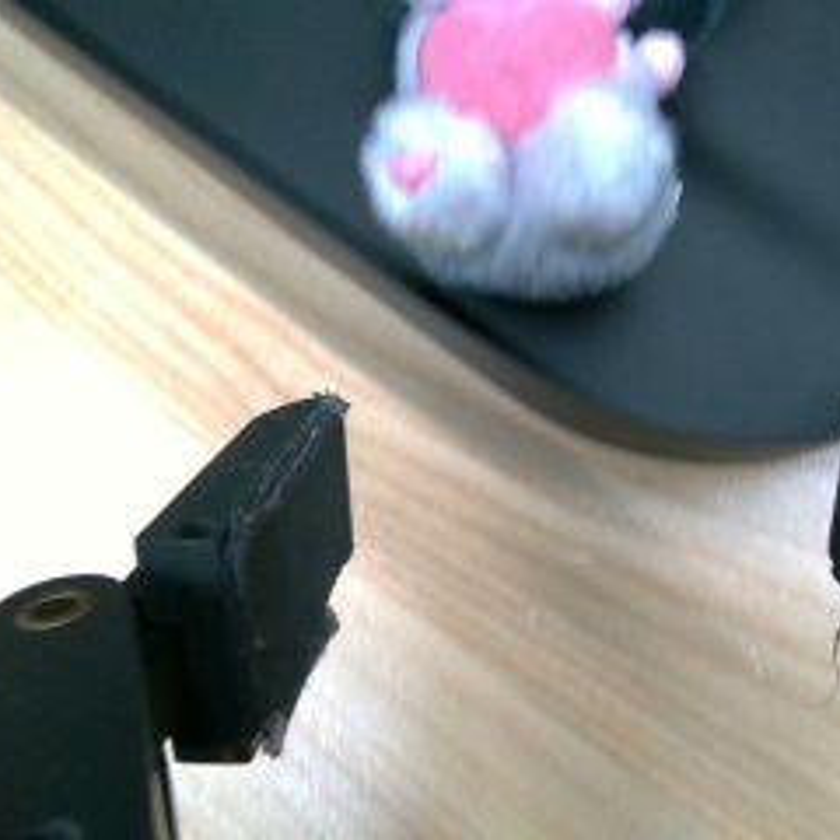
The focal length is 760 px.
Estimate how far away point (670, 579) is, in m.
0.157
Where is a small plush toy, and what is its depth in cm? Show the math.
Position in the image: (519, 148)
Opposite edges: (362, 150), (673, 150)
Apparent size = 673 − 362 = 311 px
Physical size ≈ 4.9 cm
Depth = focal length × physical size ÷ apparent size = 760 × 4.9 ÷ 311 = 12.0 cm
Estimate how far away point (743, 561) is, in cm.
15.8
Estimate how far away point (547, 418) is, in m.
0.159
